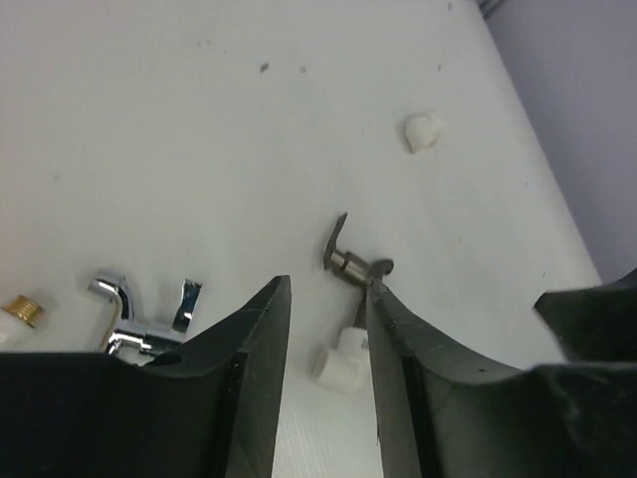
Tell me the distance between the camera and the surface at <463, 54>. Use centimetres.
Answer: 67.0 cm
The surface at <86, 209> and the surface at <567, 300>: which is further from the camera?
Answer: the surface at <86, 209>
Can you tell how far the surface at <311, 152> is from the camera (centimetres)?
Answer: 44.2 cm
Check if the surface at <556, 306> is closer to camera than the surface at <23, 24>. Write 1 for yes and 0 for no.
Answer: 1
